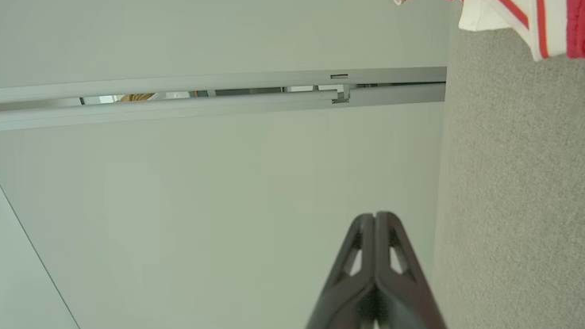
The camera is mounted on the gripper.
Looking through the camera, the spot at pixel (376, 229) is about 3.6 inches away.
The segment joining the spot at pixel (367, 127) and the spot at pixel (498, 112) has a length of 22.0 inches.
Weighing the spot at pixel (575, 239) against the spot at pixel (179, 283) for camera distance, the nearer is the spot at pixel (575, 239).
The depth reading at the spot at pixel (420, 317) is 2.6 inches.
